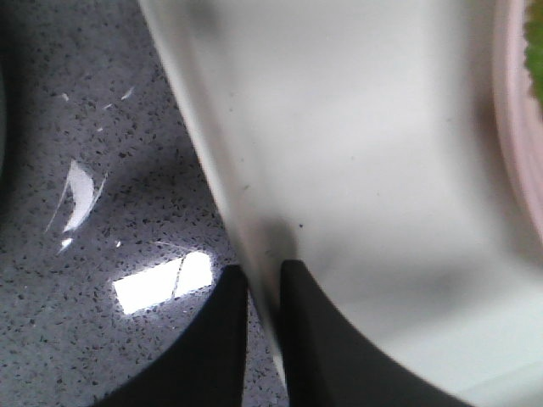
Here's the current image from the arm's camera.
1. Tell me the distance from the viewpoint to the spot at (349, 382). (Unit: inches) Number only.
2.5
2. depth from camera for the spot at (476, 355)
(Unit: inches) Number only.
5.6
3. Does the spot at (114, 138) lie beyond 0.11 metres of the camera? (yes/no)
yes
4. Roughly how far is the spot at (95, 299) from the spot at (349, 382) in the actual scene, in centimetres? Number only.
17.5
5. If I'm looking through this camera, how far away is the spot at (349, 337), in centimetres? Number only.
7.9
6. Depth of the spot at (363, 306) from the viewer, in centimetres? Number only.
13.4
